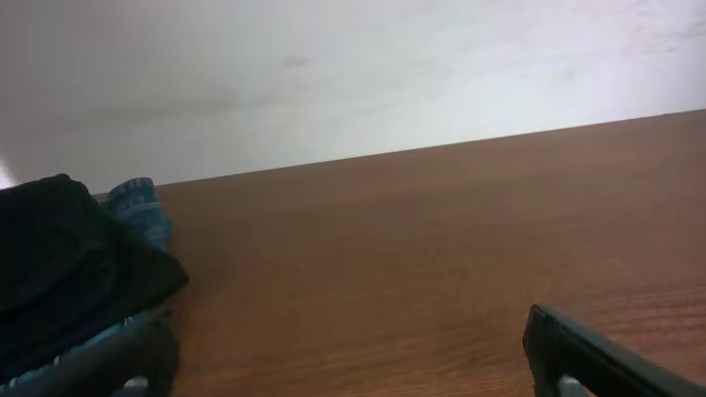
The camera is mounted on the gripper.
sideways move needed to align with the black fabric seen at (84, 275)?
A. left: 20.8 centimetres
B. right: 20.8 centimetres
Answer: A
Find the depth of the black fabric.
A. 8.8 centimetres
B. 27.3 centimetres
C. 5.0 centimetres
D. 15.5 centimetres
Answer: B
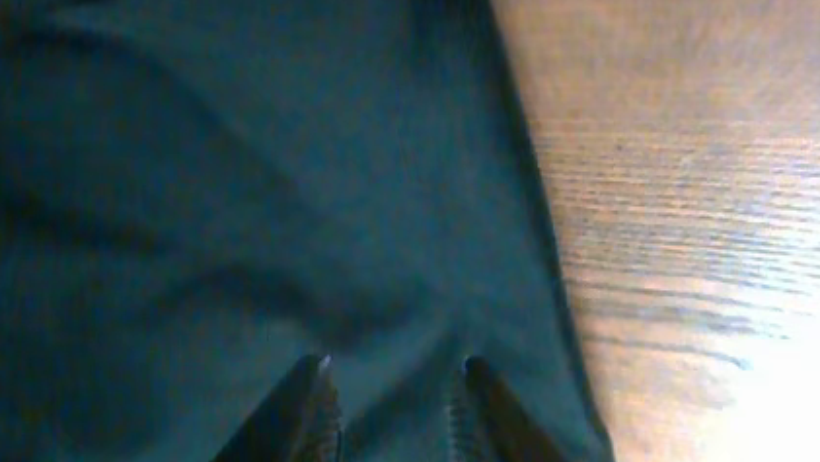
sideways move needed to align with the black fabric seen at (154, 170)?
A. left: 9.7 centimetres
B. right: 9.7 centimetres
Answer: A
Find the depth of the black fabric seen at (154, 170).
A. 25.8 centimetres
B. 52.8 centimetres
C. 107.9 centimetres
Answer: A
